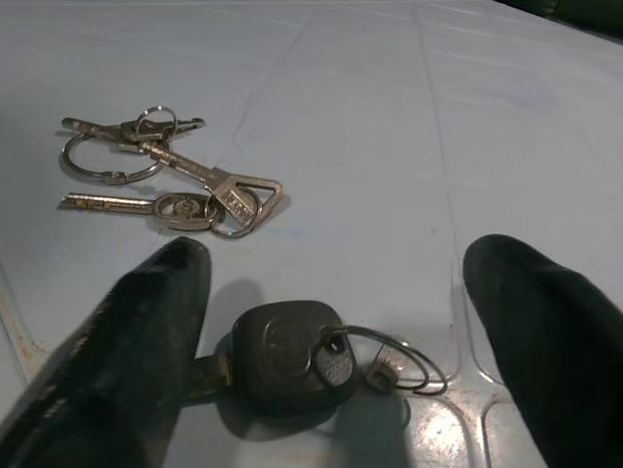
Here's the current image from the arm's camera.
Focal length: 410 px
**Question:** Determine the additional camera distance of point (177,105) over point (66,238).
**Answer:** ~7.2 centimetres

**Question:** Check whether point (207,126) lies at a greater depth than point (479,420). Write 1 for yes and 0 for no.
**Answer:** 1

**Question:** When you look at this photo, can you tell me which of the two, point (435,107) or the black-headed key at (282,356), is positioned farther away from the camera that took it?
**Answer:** Point (435,107)

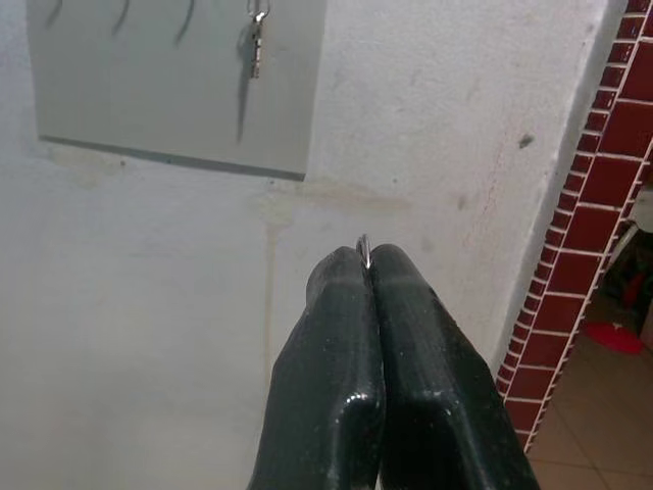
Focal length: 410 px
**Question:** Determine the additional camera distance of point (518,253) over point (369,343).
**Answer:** ~41.3 centimetres

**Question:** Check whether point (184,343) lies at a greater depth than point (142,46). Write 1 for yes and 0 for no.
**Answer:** 1

